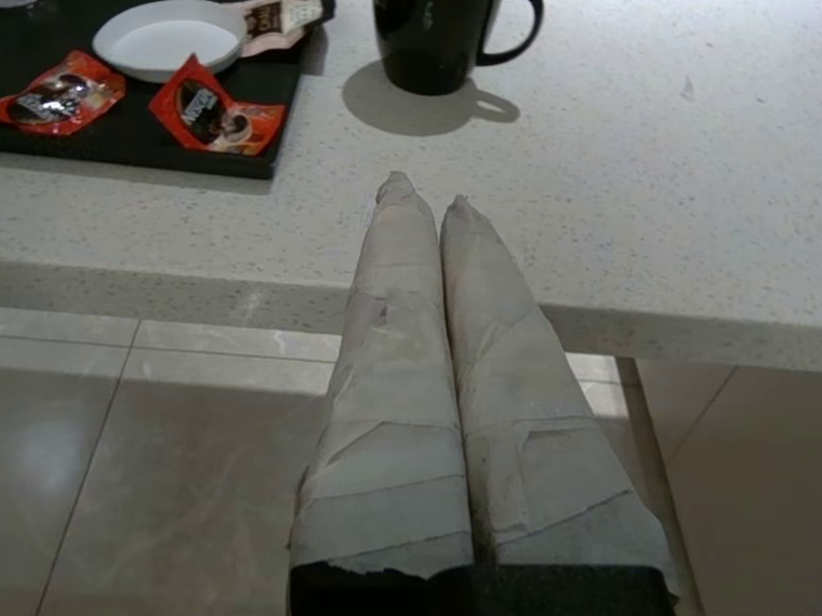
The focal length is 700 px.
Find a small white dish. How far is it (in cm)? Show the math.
Position in the image: (150, 37)
Opposite edges: (97, 55), (245, 25)
Size in the image = sqrt((245 - 97)**2 + (55 - 25)**2) = 151 px
Real size ~ 9.7 cm
Depth = focal length * real size / size in the image = 700 * 9.7 / 151 = 45.0 cm
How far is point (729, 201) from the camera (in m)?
0.415
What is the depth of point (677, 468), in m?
1.104
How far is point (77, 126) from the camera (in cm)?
39.2
